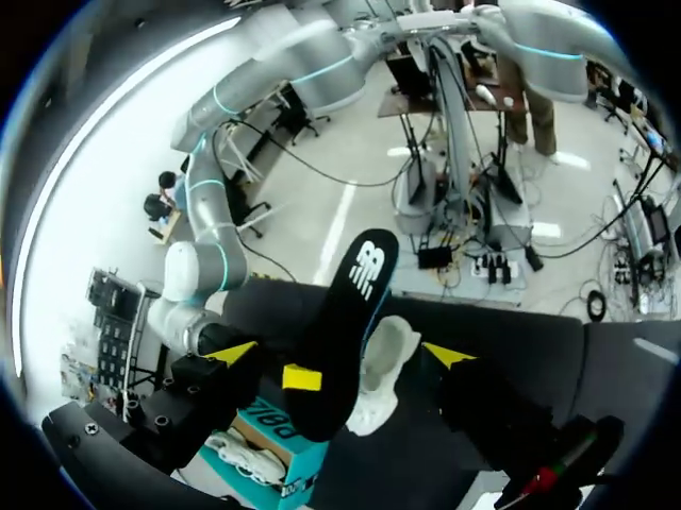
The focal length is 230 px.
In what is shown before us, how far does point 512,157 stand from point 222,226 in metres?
2.012

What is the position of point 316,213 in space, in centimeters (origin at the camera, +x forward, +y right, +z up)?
(196.7, -21.8, 42.6)

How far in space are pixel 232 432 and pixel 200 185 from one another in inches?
29.87

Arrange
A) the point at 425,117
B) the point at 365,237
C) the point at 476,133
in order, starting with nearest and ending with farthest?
1. the point at 365,237
2. the point at 476,133
3. the point at 425,117

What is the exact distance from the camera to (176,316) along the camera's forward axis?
28.4 centimetres

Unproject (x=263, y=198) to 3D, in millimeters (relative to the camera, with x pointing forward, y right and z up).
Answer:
(2510, -930, 751)

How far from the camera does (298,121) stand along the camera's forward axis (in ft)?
8.929

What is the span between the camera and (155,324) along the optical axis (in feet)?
0.980

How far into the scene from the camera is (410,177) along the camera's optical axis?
117.8 centimetres

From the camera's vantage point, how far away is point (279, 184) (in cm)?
248.9

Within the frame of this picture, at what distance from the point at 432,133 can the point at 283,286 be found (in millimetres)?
1876

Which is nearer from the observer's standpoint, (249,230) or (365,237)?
(365,237)

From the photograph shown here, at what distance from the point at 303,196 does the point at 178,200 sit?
4.143 feet

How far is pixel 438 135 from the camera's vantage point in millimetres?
1641

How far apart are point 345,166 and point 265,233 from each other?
3.435 ft

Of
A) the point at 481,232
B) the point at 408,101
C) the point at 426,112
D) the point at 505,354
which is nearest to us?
the point at 505,354

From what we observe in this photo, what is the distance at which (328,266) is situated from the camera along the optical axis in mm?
1656

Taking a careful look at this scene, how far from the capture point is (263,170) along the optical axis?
287.1 centimetres

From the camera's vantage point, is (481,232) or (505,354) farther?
(481,232)

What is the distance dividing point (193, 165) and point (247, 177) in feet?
9.839

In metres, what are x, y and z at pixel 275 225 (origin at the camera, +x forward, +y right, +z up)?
(2.155, -0.656, 0.349)

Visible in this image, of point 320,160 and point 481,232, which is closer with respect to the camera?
point 481,232

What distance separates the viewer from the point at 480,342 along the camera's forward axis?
16.05 inches
